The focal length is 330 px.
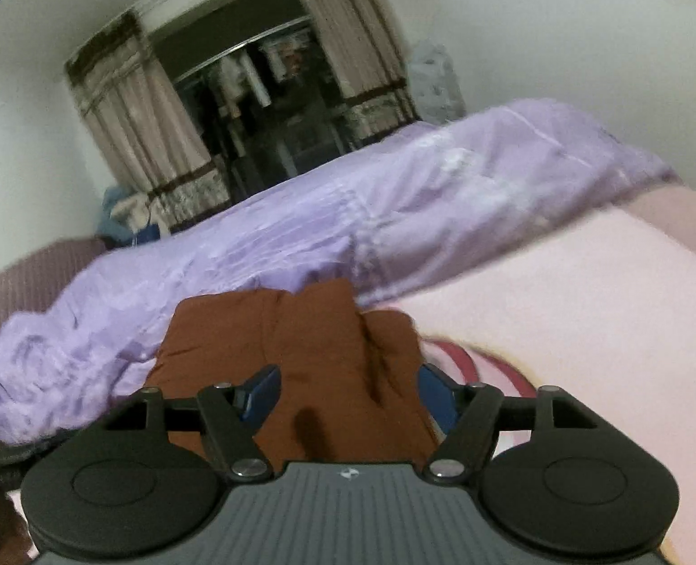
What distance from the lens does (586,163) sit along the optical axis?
43.7 centimetres

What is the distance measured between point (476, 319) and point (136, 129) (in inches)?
105.75

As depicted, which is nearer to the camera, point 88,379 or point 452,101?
point 88,379

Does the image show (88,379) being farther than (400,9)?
No

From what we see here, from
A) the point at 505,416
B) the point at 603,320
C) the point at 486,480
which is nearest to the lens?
the point at 486,480

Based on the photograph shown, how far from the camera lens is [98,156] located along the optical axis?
2.17 meters

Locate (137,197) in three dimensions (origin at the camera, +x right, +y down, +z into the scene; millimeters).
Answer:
(-1619, -661, 2161)

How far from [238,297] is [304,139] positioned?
3.21 metres

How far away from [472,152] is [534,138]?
0.15m

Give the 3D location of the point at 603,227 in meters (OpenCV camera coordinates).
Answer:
(0.340, -0.075, 0.347)

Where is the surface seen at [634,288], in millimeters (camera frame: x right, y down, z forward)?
(294, 4, 252)

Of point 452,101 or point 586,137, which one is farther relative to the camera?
point 452,101

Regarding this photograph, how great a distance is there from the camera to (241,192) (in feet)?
9.18

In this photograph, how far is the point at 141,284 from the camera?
753mm

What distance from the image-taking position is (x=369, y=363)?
0.710 ft

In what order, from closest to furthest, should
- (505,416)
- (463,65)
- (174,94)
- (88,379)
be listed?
(505,416) → (88,379) → (463,65) → (174,94)

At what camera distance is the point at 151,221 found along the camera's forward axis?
213.1cm

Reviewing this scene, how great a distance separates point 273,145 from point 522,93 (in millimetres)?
2480

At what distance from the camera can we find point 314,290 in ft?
1.05

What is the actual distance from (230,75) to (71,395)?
9.532 ft

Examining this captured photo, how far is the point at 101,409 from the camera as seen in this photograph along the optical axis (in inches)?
17.81

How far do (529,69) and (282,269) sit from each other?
1554 mm

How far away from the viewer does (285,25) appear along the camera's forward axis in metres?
2.31
